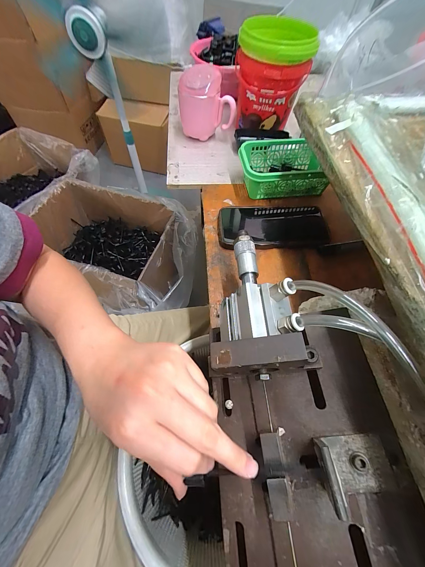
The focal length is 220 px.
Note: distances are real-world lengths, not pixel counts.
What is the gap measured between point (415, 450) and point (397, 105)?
352mm

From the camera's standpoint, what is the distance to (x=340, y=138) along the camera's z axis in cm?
23.7

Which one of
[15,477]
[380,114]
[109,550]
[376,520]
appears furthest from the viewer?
[109,550]

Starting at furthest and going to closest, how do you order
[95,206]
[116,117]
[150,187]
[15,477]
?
1. [150,187]
2. [116,117]
3. [95,206]
4. [15,477]

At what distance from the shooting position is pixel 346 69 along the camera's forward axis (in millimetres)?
419

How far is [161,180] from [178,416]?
159.9cm

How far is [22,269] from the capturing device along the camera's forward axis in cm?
23.2

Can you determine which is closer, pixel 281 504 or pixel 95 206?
pixel 281 504

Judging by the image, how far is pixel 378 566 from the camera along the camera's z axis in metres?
0.151

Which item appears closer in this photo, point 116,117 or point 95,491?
point 95,491

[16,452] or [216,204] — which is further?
[216,204]

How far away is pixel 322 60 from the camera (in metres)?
0.630

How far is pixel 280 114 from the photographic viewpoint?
17.29 inches

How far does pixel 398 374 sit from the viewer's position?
0.208 meters

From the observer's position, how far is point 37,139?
948 millimetres

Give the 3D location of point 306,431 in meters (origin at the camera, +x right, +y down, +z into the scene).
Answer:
(0.081, 0.127, 0.193)

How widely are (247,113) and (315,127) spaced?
0.809 feet

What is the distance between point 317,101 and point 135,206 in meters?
0.660

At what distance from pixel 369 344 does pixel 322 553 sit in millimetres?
165

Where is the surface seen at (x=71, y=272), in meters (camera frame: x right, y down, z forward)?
(-0.169, -0.013, 0.269)

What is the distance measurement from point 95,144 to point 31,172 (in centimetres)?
64.0

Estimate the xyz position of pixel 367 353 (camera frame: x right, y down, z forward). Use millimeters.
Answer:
(152, 69, 221)

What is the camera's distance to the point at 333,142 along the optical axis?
0.237 m
